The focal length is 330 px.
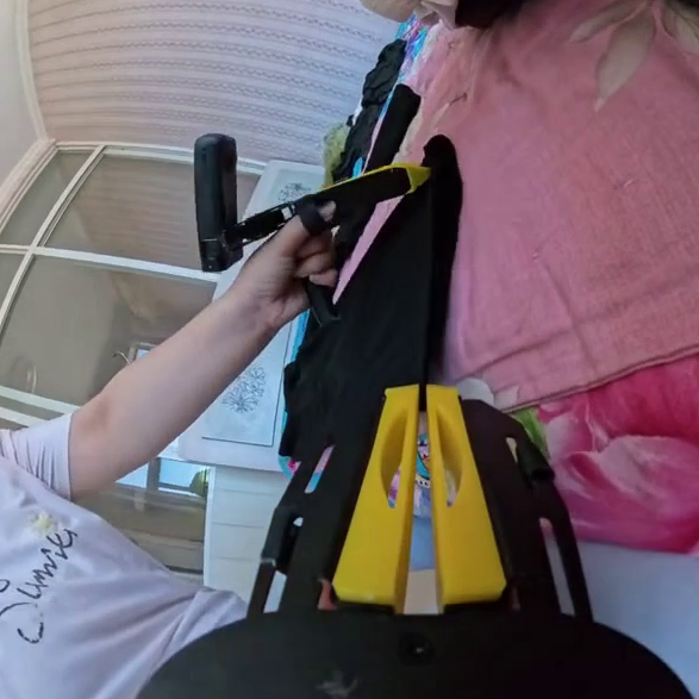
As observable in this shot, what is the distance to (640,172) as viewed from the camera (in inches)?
3.42

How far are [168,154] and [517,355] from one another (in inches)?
109.68

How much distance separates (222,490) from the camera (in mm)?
1533

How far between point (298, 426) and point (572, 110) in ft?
3.172

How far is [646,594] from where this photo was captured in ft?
0.217

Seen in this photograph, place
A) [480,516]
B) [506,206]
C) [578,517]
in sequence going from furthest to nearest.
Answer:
1. [506,206]
2. [578,517]
3. [480,516]

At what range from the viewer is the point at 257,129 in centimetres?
197.3

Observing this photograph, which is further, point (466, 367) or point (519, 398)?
point (466, 367)

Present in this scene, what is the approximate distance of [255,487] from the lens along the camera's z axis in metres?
1.568

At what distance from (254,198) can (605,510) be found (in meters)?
2.295

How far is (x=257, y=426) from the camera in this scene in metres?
1.538

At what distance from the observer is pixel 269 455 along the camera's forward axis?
4.924ft

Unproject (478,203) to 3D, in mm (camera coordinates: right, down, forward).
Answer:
(88, -108, 218)

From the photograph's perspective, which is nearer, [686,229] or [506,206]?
[686,229]

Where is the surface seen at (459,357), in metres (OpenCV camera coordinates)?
(0.069, 0.004, 0.205)

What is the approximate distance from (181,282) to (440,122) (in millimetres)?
1922

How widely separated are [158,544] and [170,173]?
3.649 m

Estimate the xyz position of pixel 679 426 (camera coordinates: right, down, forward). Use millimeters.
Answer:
(103, 22, 69)

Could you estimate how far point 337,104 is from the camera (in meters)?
1.778

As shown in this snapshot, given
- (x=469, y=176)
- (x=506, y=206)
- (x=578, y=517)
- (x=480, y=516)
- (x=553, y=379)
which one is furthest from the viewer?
(x=469, y=176)

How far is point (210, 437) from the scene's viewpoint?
1498 mm

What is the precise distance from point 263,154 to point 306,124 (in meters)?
0.393

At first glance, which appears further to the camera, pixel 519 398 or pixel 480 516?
pixel 519 398
